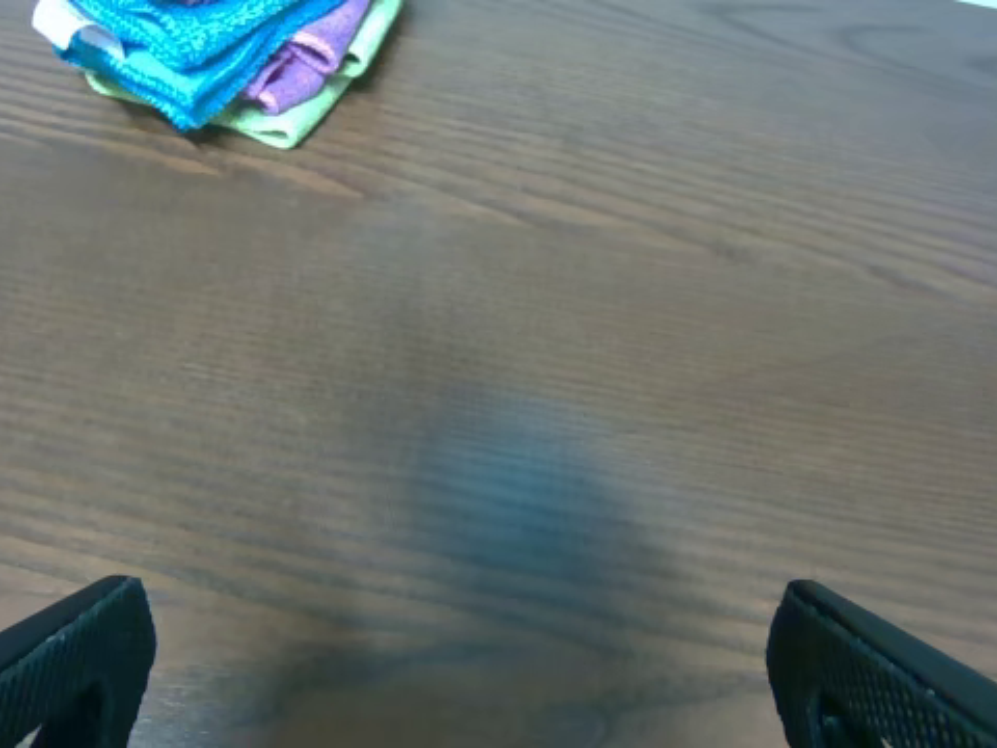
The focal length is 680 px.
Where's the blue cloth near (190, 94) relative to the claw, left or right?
left
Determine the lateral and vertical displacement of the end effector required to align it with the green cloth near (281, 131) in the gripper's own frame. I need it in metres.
0.077 left and 0.038 up
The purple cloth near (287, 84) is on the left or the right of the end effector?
left
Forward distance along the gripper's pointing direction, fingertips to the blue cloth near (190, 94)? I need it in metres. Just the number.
0.210
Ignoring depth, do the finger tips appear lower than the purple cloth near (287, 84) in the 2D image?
yes
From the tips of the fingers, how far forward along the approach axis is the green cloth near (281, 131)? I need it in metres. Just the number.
0.244
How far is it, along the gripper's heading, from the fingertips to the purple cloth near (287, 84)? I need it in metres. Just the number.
0.249
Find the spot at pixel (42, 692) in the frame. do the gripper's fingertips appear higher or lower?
higher
